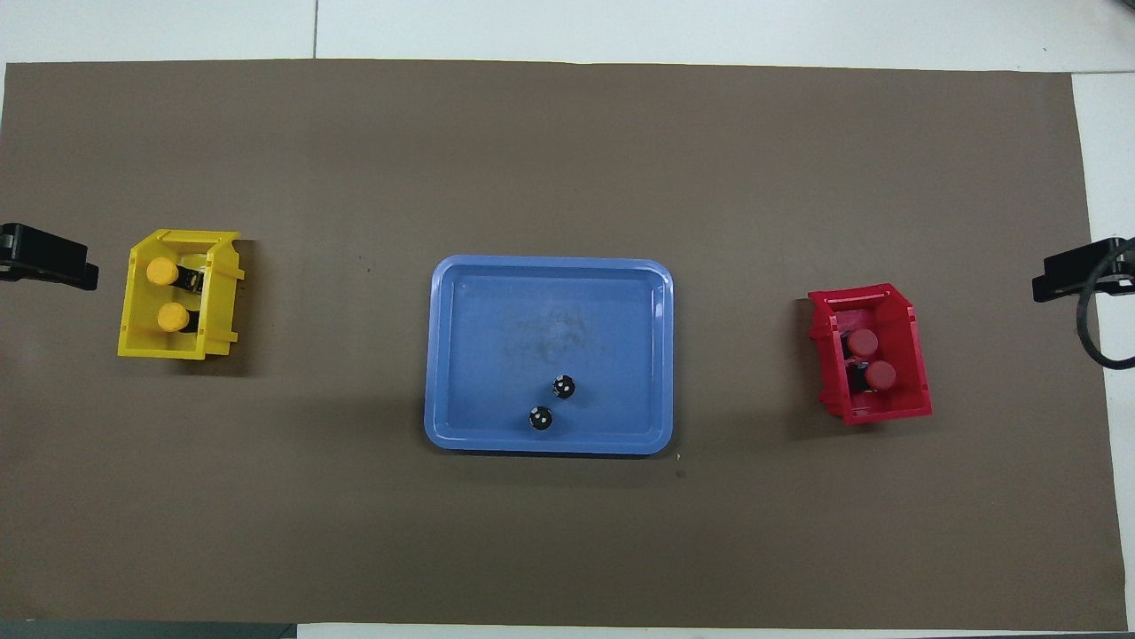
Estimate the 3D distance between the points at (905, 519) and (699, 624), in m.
0.314
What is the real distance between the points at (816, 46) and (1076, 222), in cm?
45.2
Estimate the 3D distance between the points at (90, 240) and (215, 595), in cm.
53.4
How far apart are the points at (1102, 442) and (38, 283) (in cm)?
151.9
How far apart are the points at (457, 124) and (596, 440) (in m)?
0.497
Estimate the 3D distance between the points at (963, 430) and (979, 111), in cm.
46.4
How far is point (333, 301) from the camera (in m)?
0.859
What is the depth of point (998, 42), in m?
0.911
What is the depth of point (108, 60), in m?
0.915
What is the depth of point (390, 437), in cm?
84.2
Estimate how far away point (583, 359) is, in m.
0.848
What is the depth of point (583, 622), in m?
0.811
